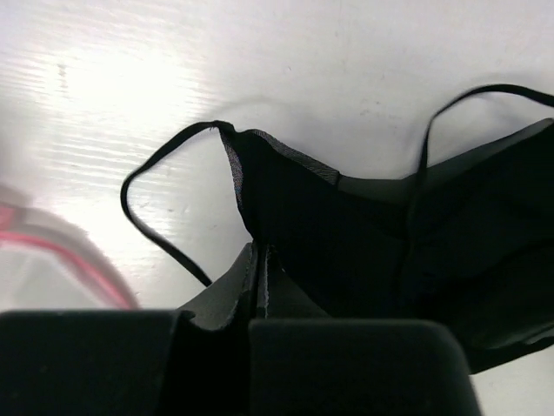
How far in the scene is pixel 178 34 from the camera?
0.572 feet

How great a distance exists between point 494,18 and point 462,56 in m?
0.027

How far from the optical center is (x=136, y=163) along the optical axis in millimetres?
186

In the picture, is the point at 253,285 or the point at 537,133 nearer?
the point at 253,285

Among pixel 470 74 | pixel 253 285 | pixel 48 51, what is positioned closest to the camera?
pixel 253 285

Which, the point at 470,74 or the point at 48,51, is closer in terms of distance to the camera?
the point at 48,51

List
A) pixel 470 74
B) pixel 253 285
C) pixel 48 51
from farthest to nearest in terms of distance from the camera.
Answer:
1. pixel 470 74
2. pixel 48 51
3. pixel 253 285

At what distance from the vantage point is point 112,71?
0.569ft

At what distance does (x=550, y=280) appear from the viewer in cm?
19.6

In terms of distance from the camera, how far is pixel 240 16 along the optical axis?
0.177m

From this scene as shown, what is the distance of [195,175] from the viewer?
7.56 inches

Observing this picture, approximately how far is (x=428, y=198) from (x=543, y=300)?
87 millimetres

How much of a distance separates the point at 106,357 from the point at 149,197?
17.1 cm

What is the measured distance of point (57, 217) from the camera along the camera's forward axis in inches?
7.30

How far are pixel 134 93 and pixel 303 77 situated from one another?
3.58 inches

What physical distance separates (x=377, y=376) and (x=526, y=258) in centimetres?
22.3

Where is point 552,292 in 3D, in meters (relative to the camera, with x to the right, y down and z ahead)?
(0.160, 0.049, 0.195)

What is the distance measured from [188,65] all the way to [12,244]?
5.14 inches

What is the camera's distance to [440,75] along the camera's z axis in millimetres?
201

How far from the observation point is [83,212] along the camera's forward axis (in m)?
0.187

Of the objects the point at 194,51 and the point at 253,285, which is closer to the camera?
the point at 253,285

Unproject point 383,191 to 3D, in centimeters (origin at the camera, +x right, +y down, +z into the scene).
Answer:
(6.4, -1.0, 20.5)

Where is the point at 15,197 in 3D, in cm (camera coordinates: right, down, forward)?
(-14.0, -0.5, 17.9)
